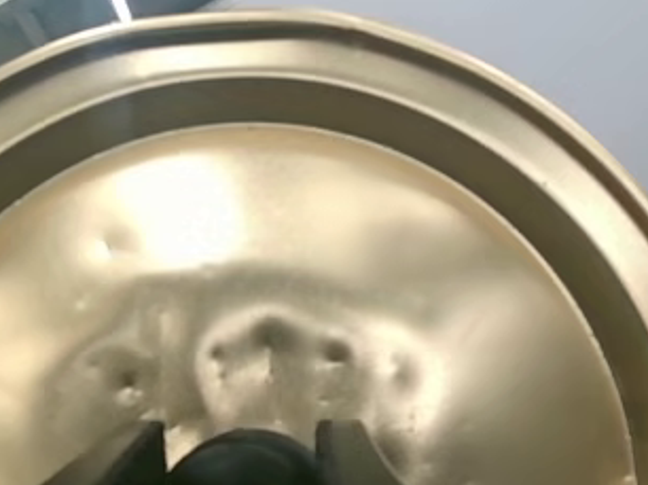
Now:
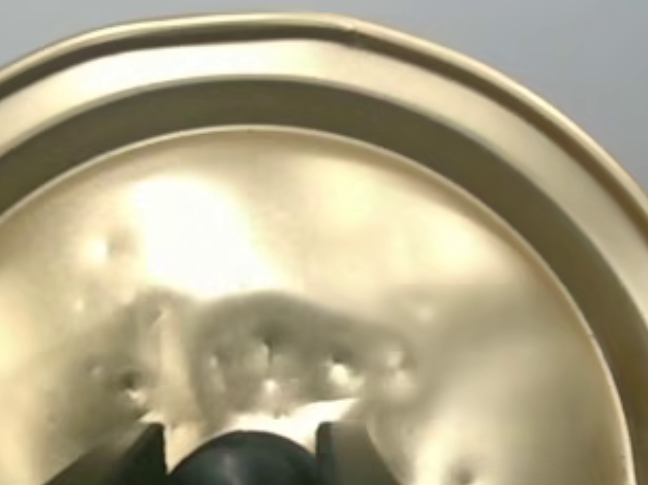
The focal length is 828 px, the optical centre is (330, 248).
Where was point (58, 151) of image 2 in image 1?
moved
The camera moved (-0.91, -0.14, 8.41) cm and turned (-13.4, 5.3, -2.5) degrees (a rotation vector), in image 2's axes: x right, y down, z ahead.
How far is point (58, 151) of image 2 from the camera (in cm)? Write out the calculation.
Match in image 1: it moved, so can't triangulate
Depth by eye ≈ 15.2 cm
